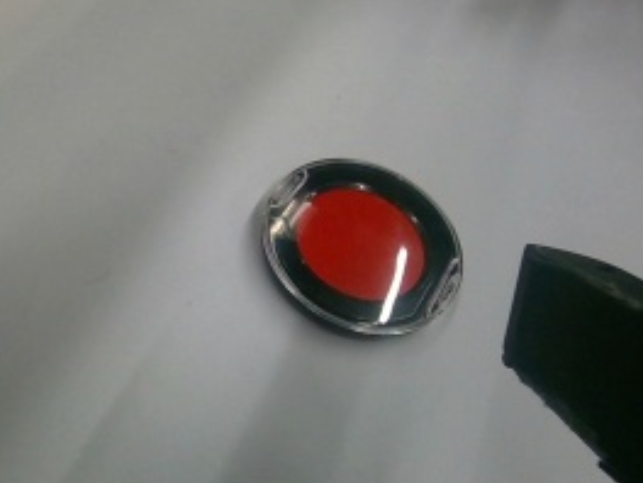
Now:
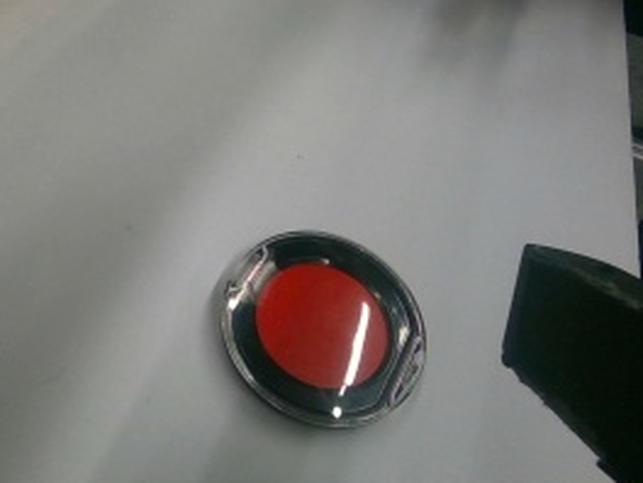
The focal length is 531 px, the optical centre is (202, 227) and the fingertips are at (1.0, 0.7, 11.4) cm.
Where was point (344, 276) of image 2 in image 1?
[383, 201]
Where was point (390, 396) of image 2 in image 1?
[427, 310]
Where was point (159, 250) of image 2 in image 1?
[202, 172]
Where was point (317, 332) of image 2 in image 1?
[357, 250]
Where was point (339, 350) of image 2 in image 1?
[379, 266]
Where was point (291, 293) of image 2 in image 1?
[331, 214]
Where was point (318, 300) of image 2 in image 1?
[357, 221]
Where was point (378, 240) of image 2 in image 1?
[416, 171]
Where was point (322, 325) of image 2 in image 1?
[362, 244]
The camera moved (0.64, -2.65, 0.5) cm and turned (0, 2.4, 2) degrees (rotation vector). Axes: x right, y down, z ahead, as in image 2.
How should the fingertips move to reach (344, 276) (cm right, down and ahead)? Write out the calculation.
In image 1: (383, 201)
Lens distortion: small
With the camera's turn undone = (383, 201) rotated by (0, -2.4, -2) degrees = (358, 196)
Shift in y = 196 - 276 = -80 px
Pixels from centre = 196 - 227 = -31 px
Depth = (focal length · move down - pixels from centre · move ahead) / shift = (531 · (-2.65) - (-31) · 0.5) / (-80) = (-1407.15 - (-15.5)) / (-80) = -1391.65 / (-80) = 17.4 cm
Right of the camera = (x - centre x) · depth / focal length = (344 - 202) · 17.4 / 531 = 4.7 cm
Down from the camera = (y - centre y) · depth / focal length = (276 - 227) · 17.4 / 531 = 1.6 cm
Offset = (right, down, depth) - fingertips = (4.7, 1.6, 17.4) - (1.0, 0.7, 11.4) = (3.7, 0.9, 6.0) cm
Would closing now pinch that exact spot? no
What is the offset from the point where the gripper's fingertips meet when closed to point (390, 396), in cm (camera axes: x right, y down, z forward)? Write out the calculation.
In image 1: (427, 310)
Lens distortion: small
With the camera's turn undone = (427, 310) rotated by (0, -2.4, -2) degrees = (404, 301)
Shift in y = 301 - 396 = -95 px
Pixels from centre = 301 - 227 = 74 px
Depth = (focal length · move down - pixels from centre · move ahead) / shift = (531 · (-2.65) - 74 · 0.5) / (-95) = (-1407.15 - 37) / (-95) = -1444.15 / (-95) = 15.2 cm
Right of the camera = (x - centre x) · depth / focal length = (390 - 202) · 15.2 / 531 = 5.4 cm
Down from the camera = (y - centre y) · depth / focal length = (396 - 227) · 15.2 / 531 = 4.8 cm
Offset = (right, down, depth) - fingertips = (5.4, 4.8, 15.2) - (1.0, 0.7, 11.4) = (4.4, 4.1, 3.8) cm
Would closing now pinch that exact spot? no
